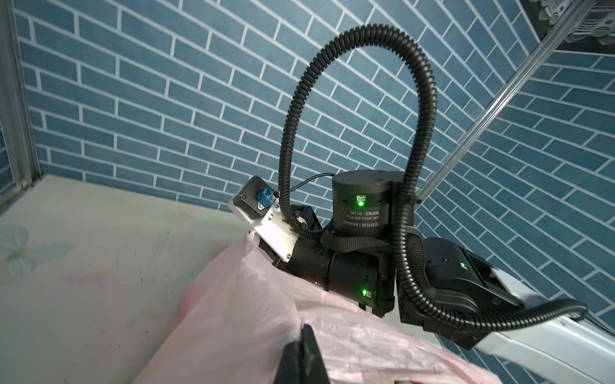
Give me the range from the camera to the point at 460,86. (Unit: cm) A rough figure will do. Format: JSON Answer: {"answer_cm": 69}
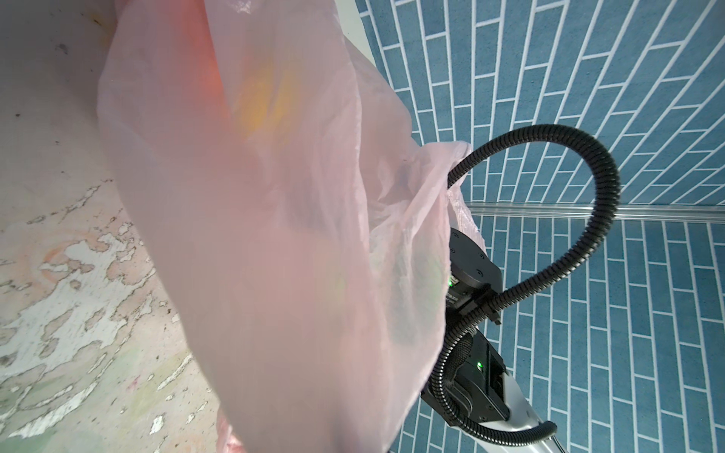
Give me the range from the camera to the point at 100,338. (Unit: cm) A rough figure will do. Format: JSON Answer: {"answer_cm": 17}
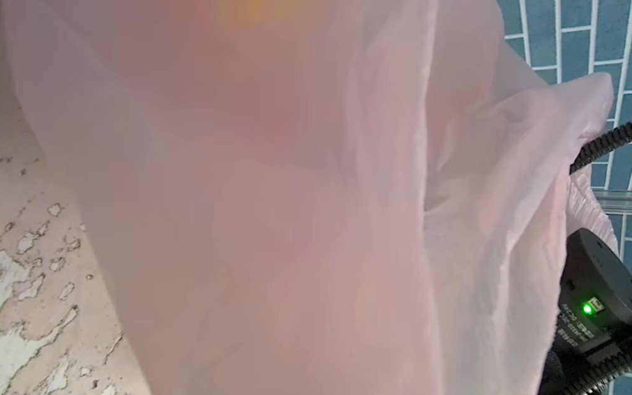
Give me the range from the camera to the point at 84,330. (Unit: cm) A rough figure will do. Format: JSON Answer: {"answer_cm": 19}
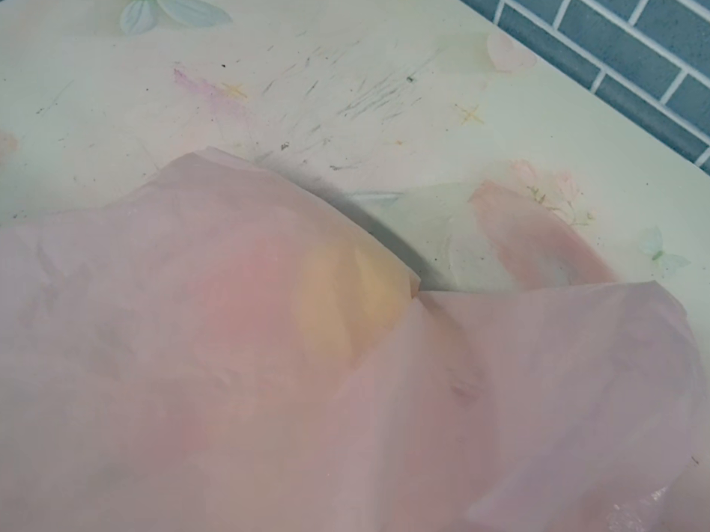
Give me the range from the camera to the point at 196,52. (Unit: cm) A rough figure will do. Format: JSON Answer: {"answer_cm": 46}
